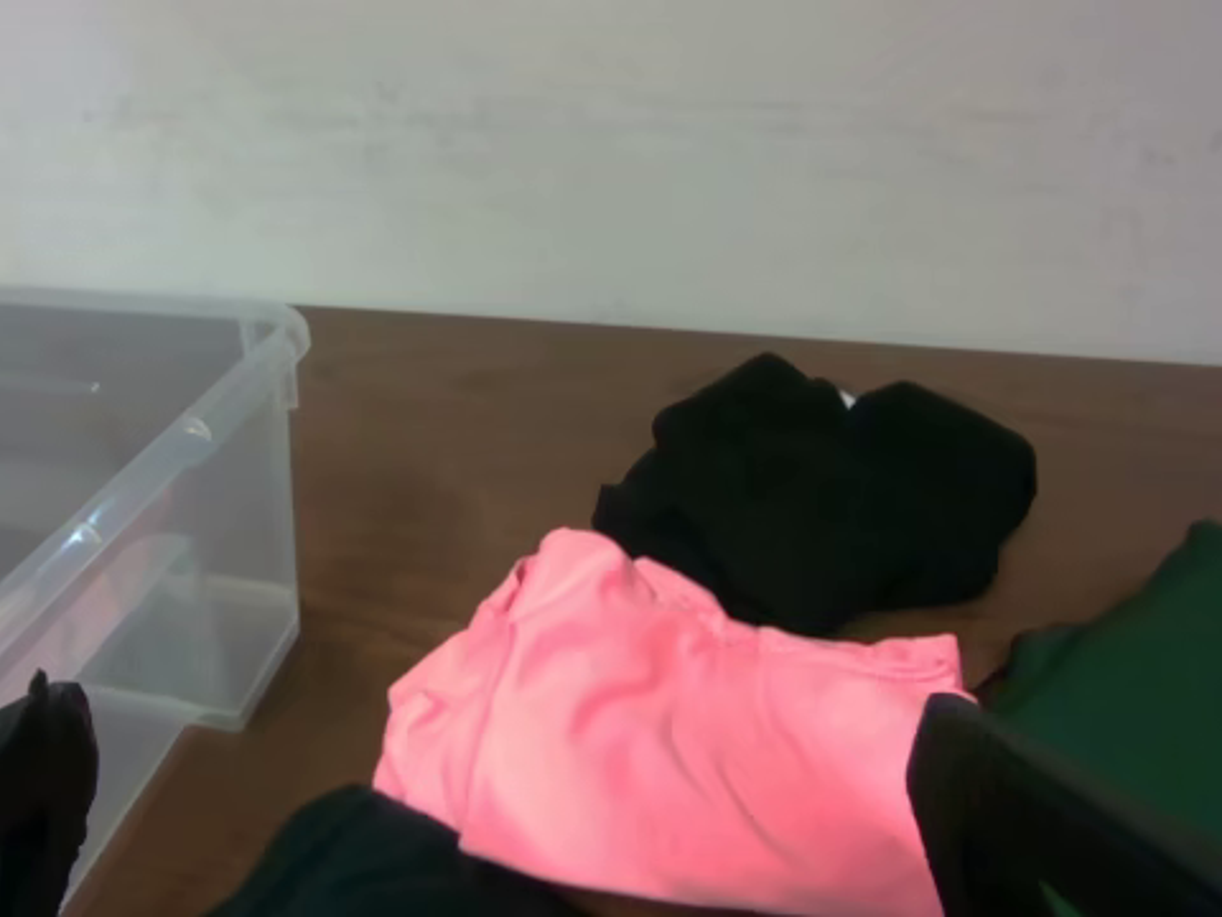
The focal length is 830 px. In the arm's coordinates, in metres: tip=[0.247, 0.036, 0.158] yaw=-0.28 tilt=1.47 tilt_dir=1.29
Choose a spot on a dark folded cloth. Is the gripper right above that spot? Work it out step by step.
Dark folded cloth: pixel (385, 869)
Where the gripper would land: below the image
Error right in the image ≈ -0.041 m
Error up in the image ≈ 0.078 m
Image right, in the arm's axes = (cos(yaw), sin(yaw)) = (cos(-0.28), sin(-0.28)) = (0.961, -0.276)
Image up, in the arm's axes = (-sin(yaw), cos(yaw)) = (0.276, 0.961)
Move = error right * image right + error up * image up = -0.041 * (0.961, -0.276) + 0.078 * (0.276, 0.961) = (-0.018, 0.086) m
New position = tip + move = (0.247, 0.036) + (-0.018, 0.086) = (0.229, 0.122) m
Length of the move = sqrt((-0.018)^2 + 0.086^2) = 0.088 m
Lined up (within 0.02 m)? 0.088 >= 0.02, so no
